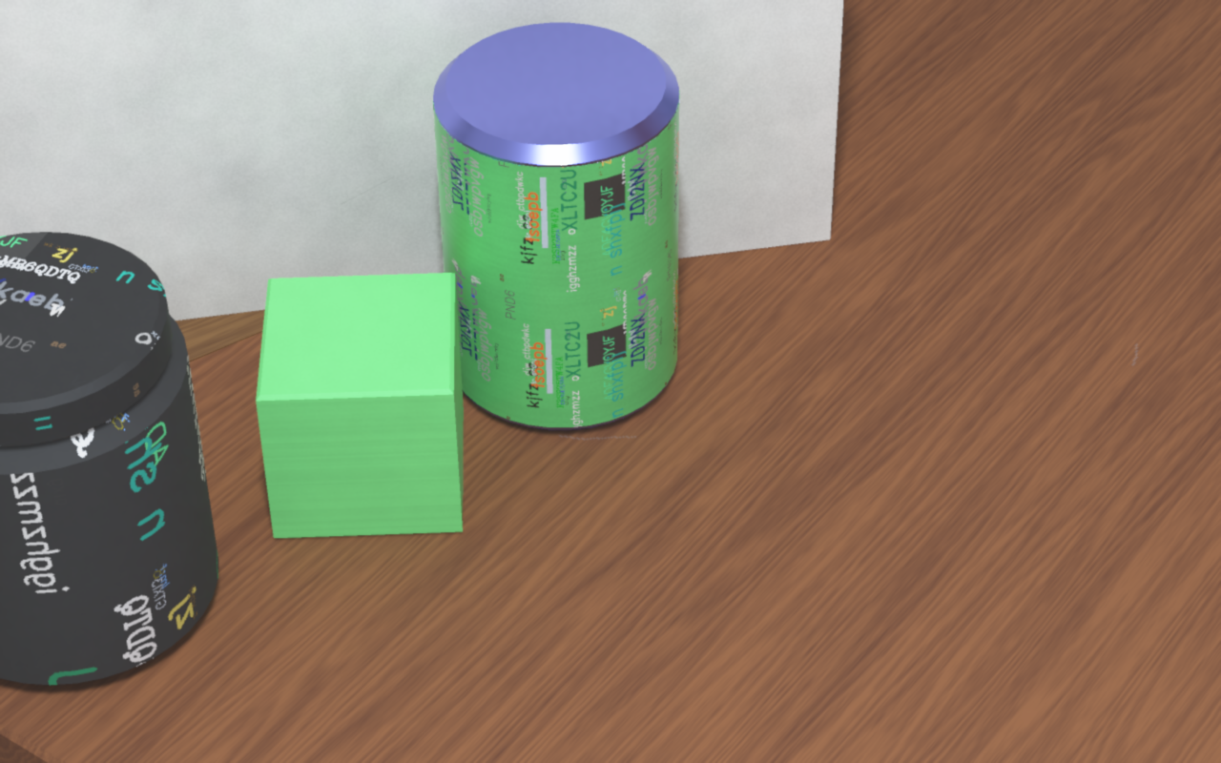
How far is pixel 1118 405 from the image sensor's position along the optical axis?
0.828 meters

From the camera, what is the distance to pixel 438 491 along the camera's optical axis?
774 mm

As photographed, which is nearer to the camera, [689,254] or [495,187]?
[495,187]

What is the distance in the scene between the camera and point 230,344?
0.856 m

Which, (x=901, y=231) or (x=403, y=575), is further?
(x=901, y=231)

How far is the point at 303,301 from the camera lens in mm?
781

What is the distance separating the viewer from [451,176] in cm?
77.4

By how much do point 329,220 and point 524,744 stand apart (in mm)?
213

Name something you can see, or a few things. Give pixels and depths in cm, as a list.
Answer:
- can (561, 221): 76.3 cm

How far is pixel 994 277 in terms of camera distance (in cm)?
88.0

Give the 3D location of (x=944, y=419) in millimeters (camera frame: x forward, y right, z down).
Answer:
(824, 106, 12)

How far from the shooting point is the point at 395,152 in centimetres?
83.9

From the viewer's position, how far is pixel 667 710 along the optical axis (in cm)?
73.0

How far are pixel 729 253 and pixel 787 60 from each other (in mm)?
78

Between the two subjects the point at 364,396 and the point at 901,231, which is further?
the point at 901,231

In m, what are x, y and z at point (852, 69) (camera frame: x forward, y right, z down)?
(0.977, 0.091, -0.118)

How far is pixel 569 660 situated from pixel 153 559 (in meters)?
0.122

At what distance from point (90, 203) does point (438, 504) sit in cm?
15.7
